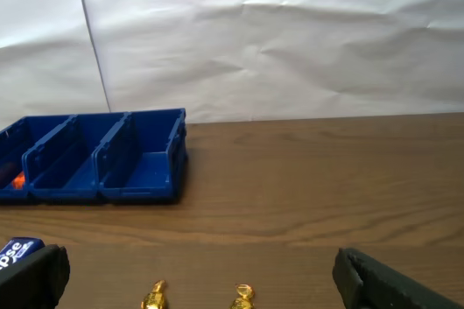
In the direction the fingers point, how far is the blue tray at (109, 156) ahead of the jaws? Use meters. 0.276 m more.
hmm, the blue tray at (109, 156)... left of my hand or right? Going by the photo, left.
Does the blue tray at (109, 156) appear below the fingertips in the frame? No.
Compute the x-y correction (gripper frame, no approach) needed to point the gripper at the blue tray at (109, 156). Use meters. It's 0.136 m to the left and 0.109 m down in the gripper's frame.
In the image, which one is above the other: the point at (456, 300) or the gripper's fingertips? In the image, the gripper's fingertips are above the point at (456, 300).
